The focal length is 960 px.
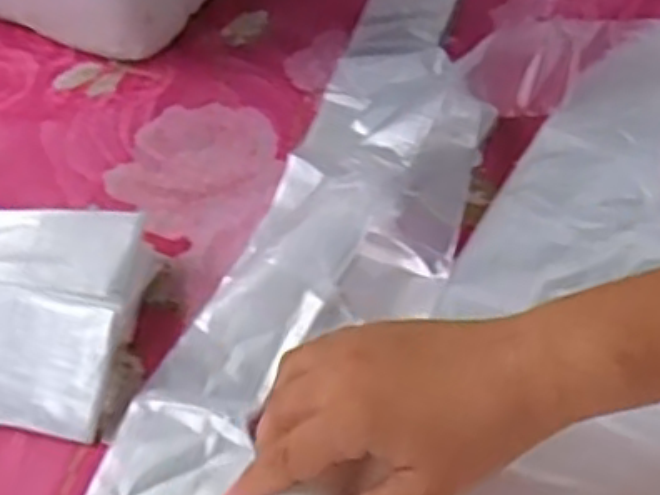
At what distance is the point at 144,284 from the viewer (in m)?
0.491

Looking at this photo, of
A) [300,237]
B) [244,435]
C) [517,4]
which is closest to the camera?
[244,435]

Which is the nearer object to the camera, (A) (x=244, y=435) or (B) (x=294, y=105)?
(A) (x=244, y=435)

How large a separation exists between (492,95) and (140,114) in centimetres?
21.8

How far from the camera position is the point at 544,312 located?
370mm

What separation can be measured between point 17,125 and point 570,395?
1.327 ft

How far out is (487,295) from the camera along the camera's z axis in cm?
48.1

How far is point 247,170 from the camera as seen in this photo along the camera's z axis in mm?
562

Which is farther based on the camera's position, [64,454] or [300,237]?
[300,237]

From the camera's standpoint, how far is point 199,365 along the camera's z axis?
46.1 cm

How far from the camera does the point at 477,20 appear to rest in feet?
2.076

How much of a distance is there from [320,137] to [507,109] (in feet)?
0.372

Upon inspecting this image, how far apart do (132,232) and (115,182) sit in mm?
76

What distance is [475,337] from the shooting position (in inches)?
14.52

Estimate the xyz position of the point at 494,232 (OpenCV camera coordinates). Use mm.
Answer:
(87, -8, 504)

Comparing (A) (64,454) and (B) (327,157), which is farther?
(B) (327,157)

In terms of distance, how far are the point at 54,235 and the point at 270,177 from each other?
0.128 metres

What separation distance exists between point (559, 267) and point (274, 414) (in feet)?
0.588

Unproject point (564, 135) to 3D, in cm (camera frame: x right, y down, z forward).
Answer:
(13.5, -6.4, 54.5)

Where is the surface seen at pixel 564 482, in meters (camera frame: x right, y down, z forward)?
(0.102, 0.102, 0.414)

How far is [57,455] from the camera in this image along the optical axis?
0.453 metres

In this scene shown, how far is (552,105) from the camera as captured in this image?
0.562m

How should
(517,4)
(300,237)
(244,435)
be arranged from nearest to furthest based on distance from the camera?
(244,435) < (300,237) < (517,4)
